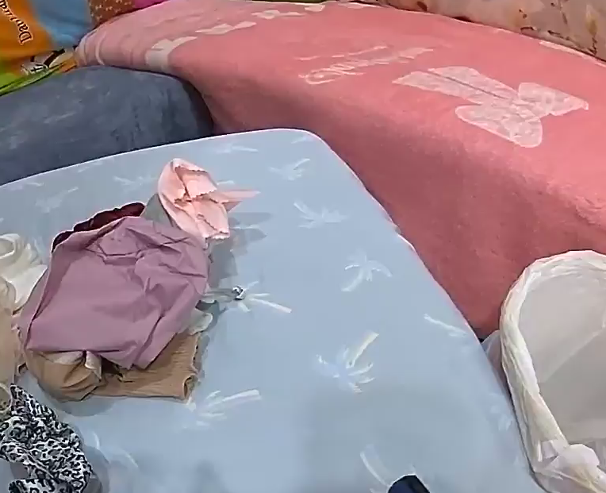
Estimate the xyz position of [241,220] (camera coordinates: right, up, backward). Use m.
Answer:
(-0.054, 0.024, -0.437)

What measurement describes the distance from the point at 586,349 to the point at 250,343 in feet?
1.083

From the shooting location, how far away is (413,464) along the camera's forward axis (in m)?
0.245

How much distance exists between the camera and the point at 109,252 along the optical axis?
0.293 m

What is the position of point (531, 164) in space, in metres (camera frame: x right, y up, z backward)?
(0.238, 0.092, -0.462)

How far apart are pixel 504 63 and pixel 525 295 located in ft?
1.864

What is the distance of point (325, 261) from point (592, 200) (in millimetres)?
281

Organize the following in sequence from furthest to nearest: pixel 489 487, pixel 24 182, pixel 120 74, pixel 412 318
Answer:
pixel 120 74, pixel 24 182, pixel 412 318, pixel 489 487

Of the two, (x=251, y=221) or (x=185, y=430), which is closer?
(x=185, y=430)

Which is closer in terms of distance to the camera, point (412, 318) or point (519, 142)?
point (412, 318)

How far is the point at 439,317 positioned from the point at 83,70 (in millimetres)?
992

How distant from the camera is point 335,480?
0.780 feet

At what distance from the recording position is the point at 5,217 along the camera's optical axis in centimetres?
46.7

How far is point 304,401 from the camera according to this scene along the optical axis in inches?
11.03

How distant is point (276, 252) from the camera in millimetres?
398

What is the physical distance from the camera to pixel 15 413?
0.242 m

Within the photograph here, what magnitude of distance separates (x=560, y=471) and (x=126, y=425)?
0.257 m

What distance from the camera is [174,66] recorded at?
0.838 metres

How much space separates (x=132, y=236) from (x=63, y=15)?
0.946m

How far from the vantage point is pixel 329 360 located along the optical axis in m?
0.306

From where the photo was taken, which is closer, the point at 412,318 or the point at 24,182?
the point at 412,318

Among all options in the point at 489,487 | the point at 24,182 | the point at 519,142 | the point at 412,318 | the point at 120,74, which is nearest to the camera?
the point at 489,487

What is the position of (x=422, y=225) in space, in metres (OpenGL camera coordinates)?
(0.143, 0.028, -0.572)
